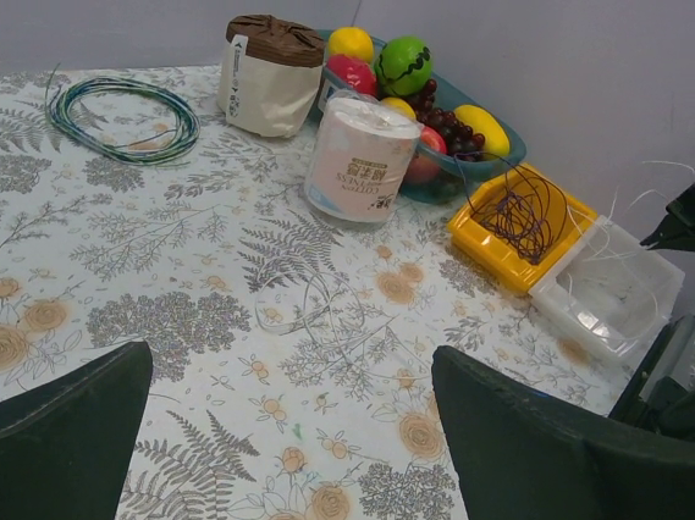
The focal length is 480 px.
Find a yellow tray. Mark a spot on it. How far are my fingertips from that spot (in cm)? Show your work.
Where the fingertips would meet: pixel (290, 355), depth ≈ 14.9 cm
Yellow tray: pixel (492, 253), depth ≈ 56.0 cm
Forward = object depth - fingertip depth = 56.0 - 14.9 = 41.1 cm
Right of the fingertips ≈ 23.4 cm
Down from the fingertips ≈ -7.0 cm
Straight-line distance = √(forward² + right² + down²) = √(41.1² + 23.4² + (-7.0)²) = 47.8 cm
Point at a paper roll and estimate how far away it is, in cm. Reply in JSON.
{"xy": [365, 145], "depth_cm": 48.9}
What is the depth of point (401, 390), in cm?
42.1
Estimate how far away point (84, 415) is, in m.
0.104
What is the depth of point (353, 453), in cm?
36.3
